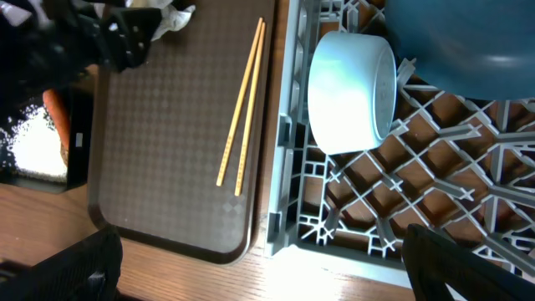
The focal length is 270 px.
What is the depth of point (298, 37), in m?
0.269
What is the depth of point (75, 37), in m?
0.292
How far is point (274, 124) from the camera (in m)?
0.368
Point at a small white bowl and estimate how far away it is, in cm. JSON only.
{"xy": [352, 78], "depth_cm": 20.8}
